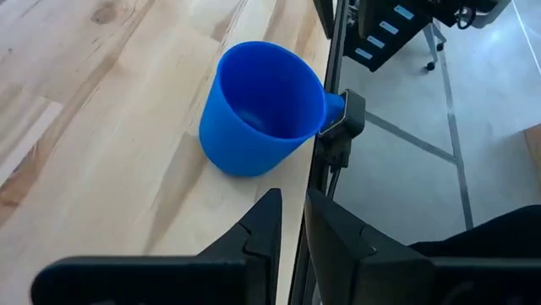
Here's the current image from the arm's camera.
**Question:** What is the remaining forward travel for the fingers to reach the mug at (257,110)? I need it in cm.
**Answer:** Roughly 17.8 cm

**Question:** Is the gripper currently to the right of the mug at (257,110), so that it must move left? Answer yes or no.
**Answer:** Yes

